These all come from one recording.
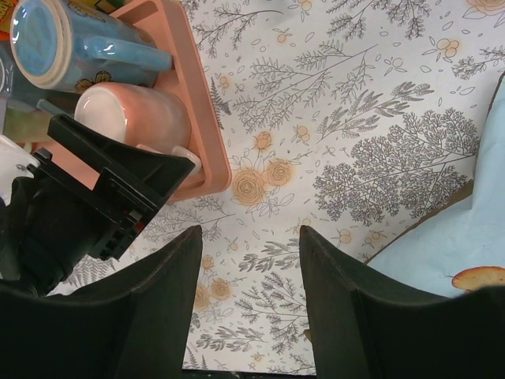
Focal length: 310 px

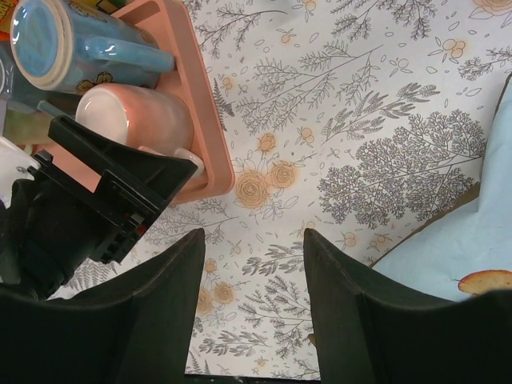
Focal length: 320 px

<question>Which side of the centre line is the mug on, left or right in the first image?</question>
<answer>Left.</answer>
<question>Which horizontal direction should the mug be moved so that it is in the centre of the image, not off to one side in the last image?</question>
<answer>Right.</answer>
